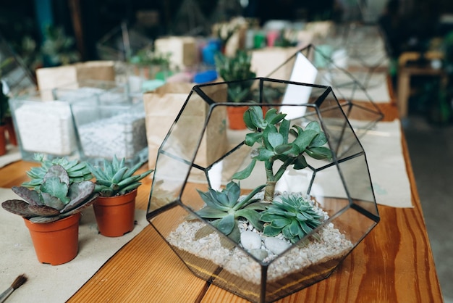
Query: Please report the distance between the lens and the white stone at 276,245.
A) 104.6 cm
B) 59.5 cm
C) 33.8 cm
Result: B)
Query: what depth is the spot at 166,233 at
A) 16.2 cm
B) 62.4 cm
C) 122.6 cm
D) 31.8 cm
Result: B)
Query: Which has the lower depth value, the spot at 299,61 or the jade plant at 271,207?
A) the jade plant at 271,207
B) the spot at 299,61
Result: A)
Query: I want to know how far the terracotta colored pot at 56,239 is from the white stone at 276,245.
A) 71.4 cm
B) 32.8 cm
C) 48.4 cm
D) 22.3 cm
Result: D)
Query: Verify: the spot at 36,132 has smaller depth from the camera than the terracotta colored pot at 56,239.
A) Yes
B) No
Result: B)
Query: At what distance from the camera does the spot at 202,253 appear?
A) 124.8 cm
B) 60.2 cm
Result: B)
